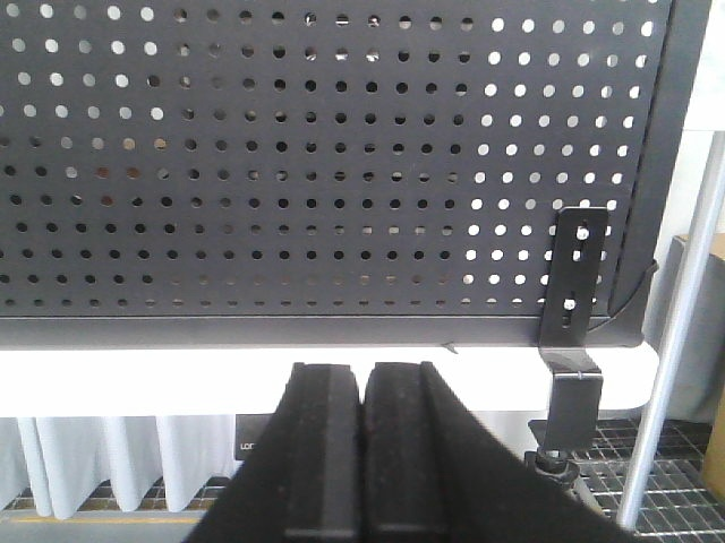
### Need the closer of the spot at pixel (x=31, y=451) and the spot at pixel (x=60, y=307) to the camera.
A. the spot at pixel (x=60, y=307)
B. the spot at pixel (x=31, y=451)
A

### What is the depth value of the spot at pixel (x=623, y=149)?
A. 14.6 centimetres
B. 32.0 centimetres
B

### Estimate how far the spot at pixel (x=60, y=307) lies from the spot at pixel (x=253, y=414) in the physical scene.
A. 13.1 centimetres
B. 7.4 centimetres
A

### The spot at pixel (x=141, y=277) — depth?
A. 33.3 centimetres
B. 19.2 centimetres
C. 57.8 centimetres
A

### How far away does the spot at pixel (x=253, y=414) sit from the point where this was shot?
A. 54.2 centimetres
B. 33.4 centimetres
B

